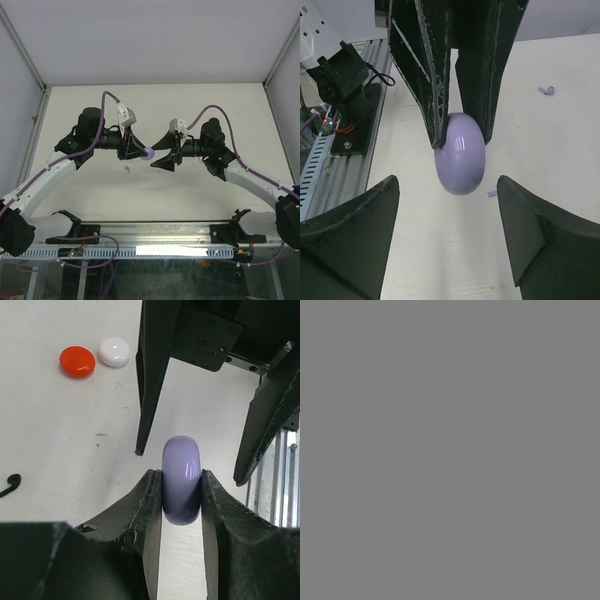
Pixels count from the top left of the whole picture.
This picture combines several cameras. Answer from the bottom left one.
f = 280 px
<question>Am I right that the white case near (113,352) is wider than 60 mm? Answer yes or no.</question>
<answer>no</answer>
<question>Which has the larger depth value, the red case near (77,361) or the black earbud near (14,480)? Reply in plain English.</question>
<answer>The farther one is the red case.</answer>
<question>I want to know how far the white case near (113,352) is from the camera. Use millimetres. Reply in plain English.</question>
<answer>It's 422 mm away.</answer>
